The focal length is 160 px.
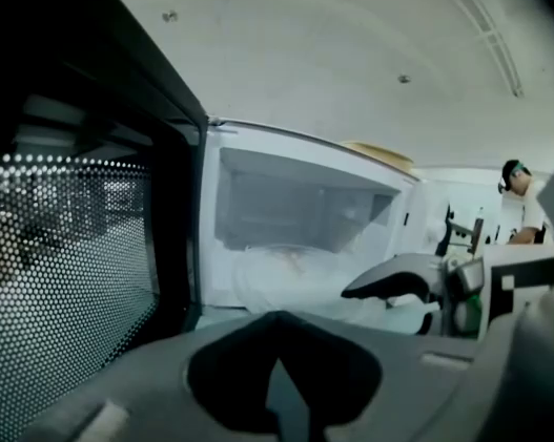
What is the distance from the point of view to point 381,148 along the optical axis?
28.1 cm

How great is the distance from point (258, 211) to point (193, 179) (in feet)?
1.083

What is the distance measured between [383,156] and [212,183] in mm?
321

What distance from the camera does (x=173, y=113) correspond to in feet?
0.295

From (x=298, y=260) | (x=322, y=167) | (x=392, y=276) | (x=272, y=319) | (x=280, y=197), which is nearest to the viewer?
(x=272, y=319)

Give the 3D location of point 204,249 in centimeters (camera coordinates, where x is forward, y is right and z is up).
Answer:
(18.1, -8.8, -3.4)

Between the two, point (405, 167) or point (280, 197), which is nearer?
point (405, 167)

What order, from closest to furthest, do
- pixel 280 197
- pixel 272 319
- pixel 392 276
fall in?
pixel 272 319, pixel 392 276, pixel 280 197

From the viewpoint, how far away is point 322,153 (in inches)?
7.80

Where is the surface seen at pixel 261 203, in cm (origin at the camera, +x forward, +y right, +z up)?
(46.5, -4.6, 5.3)

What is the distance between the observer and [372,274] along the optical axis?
0.497 feet

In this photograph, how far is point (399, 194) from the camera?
0.242m

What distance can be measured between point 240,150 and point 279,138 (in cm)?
4.9

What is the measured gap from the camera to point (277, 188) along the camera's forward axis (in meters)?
0.461

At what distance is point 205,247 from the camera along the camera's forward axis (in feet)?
0.594

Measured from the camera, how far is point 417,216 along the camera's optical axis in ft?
0.761

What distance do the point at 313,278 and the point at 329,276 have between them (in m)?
0.037

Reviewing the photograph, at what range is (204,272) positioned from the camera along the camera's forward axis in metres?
0.188

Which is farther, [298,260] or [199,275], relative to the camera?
[298,260]

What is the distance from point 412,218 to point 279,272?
266 millimetres

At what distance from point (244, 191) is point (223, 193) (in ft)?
0.194

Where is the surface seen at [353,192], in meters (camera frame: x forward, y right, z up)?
(0.360, 0.182, 0.069)
